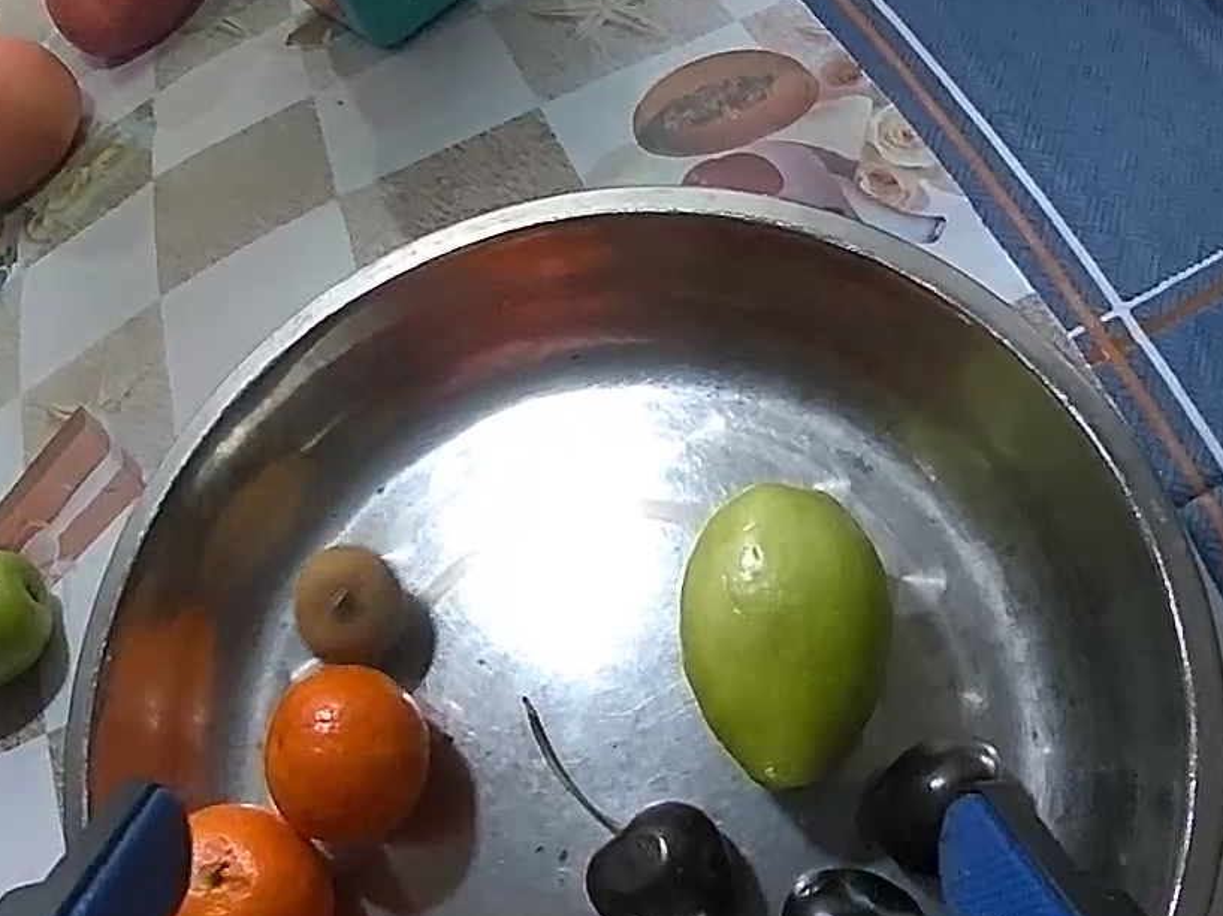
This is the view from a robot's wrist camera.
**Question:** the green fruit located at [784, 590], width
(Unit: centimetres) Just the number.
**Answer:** 3.6

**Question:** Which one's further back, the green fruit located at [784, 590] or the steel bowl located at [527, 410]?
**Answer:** steel bowl

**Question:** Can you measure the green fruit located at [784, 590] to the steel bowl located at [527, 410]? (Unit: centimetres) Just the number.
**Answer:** 8.8

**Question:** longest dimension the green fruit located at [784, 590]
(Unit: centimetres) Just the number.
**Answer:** 5.2

